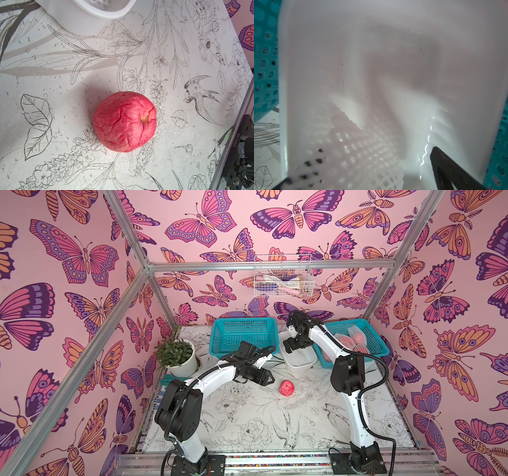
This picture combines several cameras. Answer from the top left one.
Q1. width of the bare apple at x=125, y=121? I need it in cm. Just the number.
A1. 7.3

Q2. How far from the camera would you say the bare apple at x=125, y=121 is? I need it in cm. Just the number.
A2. 15.8

